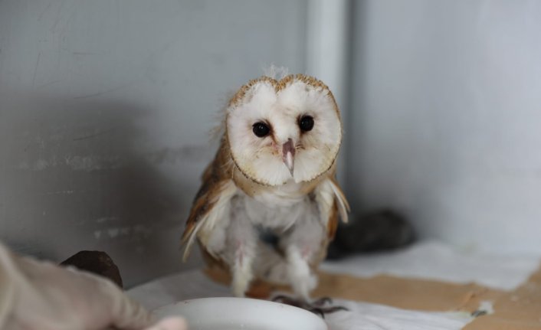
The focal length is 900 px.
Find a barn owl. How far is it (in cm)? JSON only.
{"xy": [271, 186], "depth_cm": 70.5}
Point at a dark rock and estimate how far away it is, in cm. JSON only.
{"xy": [372, 234], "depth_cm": 99.8}
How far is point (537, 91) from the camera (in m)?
0.952
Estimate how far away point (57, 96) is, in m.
0.714
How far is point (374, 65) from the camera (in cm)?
108.8
